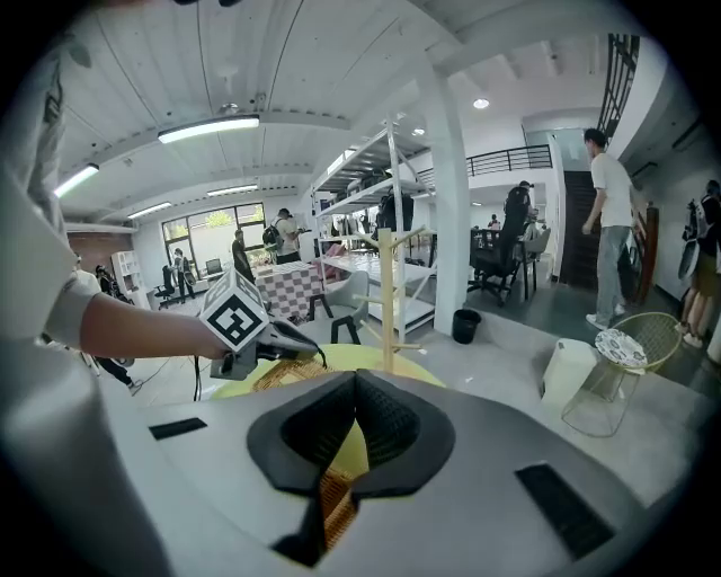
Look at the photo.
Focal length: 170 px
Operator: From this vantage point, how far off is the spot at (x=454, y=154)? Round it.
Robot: approx. 1.1 m
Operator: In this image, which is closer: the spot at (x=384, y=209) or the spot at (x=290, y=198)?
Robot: the spot at (x=384, y=209)
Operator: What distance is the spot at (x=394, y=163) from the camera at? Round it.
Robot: approx. 1.1 m
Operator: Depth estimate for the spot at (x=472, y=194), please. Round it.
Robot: approx. 5.9 m
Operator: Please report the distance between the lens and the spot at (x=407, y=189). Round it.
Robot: approx. 1.5 m
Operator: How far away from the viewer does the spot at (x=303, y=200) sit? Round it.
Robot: approx. 5.0 m
